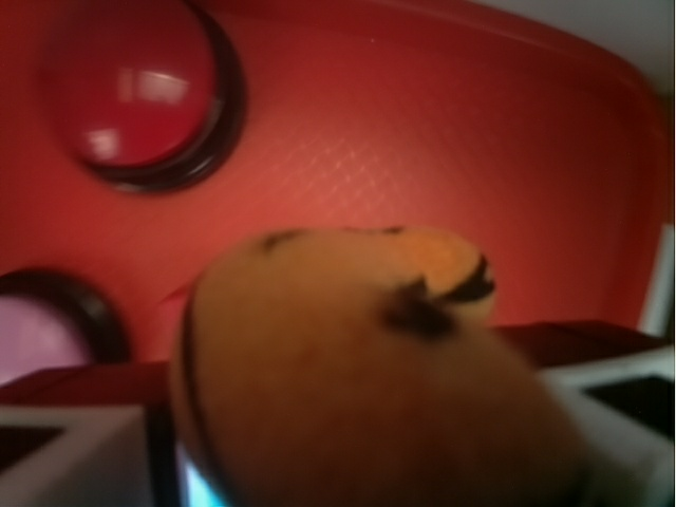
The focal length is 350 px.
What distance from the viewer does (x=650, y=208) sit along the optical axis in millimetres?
172

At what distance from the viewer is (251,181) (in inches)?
6.54

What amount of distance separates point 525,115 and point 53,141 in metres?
0.235

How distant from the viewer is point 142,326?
171 mm

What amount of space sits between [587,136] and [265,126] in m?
0.167

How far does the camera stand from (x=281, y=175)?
6.55 inches

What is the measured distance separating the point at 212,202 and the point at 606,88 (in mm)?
208

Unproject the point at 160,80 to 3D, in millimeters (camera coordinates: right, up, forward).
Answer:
(-61, 67, 128)

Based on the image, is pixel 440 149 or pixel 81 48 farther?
pixel 440 149

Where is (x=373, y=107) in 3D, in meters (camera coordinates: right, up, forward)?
(0.025, 0.072, 0.165)

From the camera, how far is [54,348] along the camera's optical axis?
14.3 centimetres

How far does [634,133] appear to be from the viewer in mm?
168

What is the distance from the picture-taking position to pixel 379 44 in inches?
6.33

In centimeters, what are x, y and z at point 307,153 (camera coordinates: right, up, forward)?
(-0.6, 5.0, 16.6)

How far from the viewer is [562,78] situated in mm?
165

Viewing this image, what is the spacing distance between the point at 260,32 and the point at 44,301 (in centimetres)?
15.6

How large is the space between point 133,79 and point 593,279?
244mm

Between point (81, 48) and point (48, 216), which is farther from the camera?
point (48, 216)

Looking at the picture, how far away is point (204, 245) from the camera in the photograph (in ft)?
0.556

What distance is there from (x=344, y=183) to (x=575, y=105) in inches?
5.05
